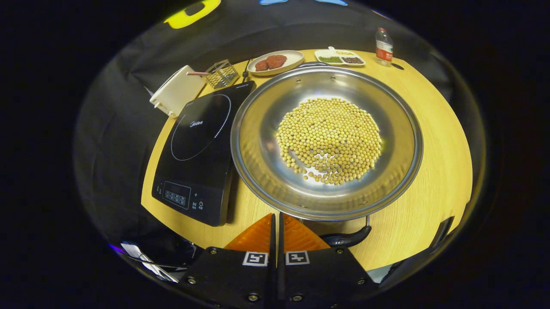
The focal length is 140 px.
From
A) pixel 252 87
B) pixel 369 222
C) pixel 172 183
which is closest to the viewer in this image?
pixel 369 222

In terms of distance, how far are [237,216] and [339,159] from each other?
191mm

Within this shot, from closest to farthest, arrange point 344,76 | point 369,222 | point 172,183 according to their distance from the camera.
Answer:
point 369,222 → point 344,76 → point 172,183

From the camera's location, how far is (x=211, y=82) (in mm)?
365

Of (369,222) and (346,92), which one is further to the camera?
(346,92)

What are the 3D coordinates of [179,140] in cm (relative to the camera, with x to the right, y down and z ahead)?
(-23.0, -4.6, 27.0)

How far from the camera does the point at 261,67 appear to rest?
0.37 m

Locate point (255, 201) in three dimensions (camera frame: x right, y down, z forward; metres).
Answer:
(-0.034, 0.080, 0.211)

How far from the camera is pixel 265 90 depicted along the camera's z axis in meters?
0.21

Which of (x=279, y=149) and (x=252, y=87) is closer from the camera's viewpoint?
(x=279, y=149)

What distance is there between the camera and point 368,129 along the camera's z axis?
0.588 feet

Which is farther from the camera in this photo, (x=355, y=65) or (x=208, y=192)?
(x=355, y=65)

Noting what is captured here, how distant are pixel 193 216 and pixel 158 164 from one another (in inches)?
8.31

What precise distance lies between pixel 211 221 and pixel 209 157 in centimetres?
12.3

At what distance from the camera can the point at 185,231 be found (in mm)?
221

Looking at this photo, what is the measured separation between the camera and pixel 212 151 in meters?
0.22

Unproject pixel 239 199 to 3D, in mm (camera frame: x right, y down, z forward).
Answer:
(-63, 81, 220)

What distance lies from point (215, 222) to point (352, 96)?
33.2 cm

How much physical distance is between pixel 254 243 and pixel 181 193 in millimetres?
206

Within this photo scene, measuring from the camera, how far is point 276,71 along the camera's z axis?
0.33 metres

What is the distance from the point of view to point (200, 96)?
441 millimetres

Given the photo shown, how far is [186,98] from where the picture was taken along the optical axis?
390 mm

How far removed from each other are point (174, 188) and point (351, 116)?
36.5 centimetres
